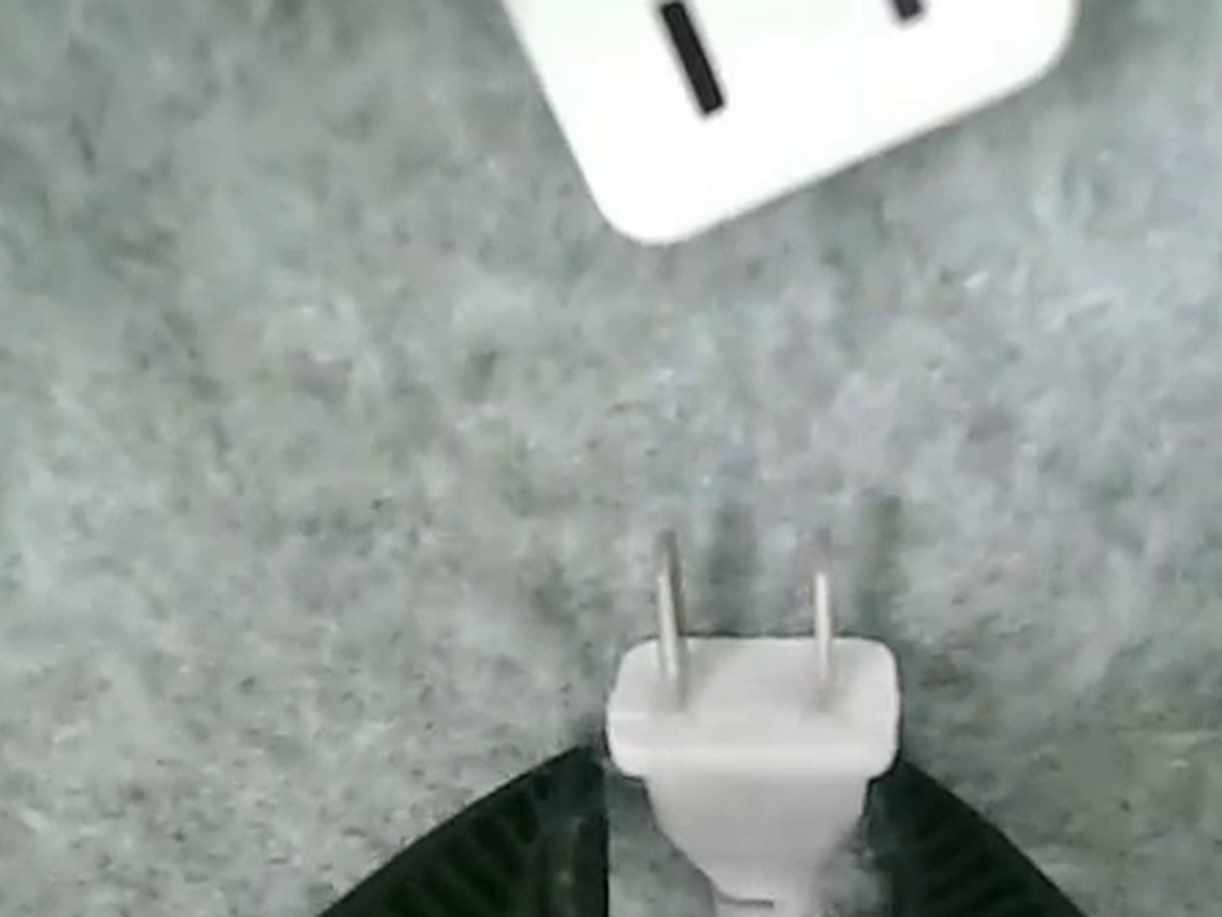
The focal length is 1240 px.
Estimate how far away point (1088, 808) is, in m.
0.118
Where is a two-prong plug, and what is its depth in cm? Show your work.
Position in the image: (755, 720)
Edges: (607, 720), (859, 814)
Apparent span = sqrt((859 - 607)**2 + (814 - 720)**2) = 269 px
True span ~ 2.3 cm
Depth = focal length * true span / apparent span = 1240 * 2.3 / 269 = 10.6 cm
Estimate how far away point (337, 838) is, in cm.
12.6
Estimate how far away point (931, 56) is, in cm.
6.9
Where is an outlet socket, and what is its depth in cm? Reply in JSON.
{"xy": [769, 28], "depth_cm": 6.9}
